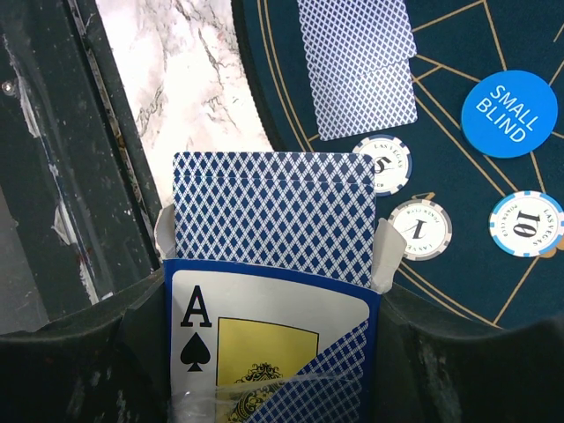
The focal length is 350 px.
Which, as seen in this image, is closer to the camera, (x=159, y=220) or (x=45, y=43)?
(x=159, y=220)

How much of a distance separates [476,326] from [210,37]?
25.5 centimetres

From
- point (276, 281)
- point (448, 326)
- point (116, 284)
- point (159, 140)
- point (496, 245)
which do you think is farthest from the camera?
point (116, 284)

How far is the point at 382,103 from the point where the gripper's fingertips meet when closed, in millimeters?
135

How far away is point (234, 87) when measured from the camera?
250 mm

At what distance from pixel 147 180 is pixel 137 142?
32 millimetres

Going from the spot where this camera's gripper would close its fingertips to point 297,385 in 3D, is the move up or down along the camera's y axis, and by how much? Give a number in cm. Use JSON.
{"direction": "down", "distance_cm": 3.1}

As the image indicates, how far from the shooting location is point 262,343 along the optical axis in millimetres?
103

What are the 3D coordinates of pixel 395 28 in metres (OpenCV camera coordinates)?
(0.069, -0.116, 0.215)

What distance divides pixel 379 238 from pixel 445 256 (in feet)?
0.483

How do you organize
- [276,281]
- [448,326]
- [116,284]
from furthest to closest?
[116,284] > [276,281] > [448,326]

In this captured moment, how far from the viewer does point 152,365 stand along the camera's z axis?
0.311 ft

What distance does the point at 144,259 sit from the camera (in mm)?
288

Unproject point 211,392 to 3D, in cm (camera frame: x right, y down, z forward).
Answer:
(-2.3, 5.5, 10.6)

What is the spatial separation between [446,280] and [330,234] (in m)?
0.160

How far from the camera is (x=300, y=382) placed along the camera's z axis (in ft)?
0.333

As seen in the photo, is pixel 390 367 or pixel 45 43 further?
pixel 45 43

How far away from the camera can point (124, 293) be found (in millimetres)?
97

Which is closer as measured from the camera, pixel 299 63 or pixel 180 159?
pixel 180 159

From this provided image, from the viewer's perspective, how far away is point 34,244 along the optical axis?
1.020 feet

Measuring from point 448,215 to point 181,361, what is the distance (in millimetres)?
182

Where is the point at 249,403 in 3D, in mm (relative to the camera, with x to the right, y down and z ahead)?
(-11, 58, 105)

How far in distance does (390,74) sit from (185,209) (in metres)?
0.172

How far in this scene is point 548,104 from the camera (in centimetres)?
19.7

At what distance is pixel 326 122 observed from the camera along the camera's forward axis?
0.231 metres

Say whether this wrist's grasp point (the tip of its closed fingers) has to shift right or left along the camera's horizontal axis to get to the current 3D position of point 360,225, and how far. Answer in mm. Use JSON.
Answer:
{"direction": "right", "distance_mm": 27}

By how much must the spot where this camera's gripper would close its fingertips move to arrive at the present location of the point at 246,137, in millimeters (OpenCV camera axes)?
(-22, -76, 103)
